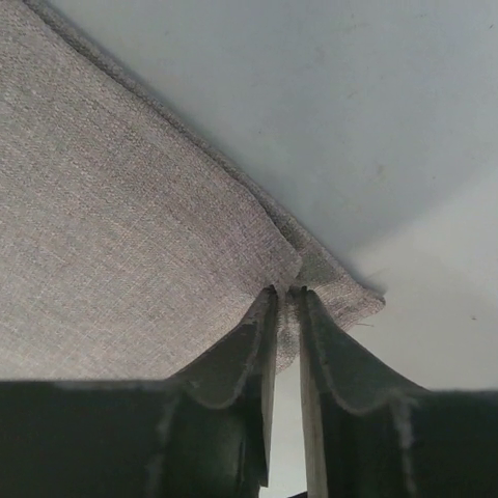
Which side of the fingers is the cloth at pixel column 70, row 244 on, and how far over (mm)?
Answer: 81 millimetres left
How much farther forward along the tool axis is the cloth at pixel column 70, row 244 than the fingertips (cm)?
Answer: 2.5 centimetres
